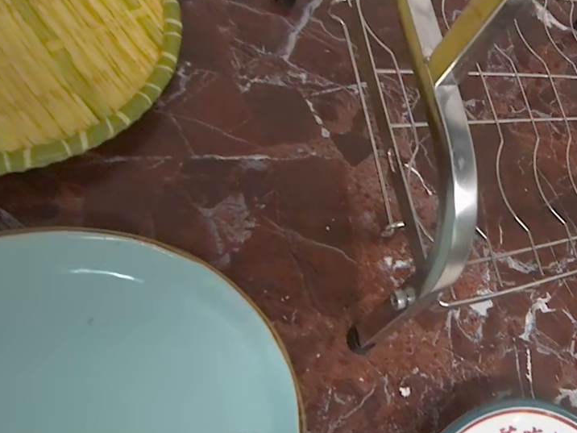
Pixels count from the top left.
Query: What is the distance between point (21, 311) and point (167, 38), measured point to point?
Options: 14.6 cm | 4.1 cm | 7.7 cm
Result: 14.6 cm
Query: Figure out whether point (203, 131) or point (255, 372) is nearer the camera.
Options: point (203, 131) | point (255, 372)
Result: point (255, 372)
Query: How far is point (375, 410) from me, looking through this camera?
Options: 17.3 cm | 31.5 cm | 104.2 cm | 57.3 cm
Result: 31.5 cm
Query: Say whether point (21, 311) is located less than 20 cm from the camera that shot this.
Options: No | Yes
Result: No
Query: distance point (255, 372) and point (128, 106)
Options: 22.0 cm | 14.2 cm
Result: 14.2 cm
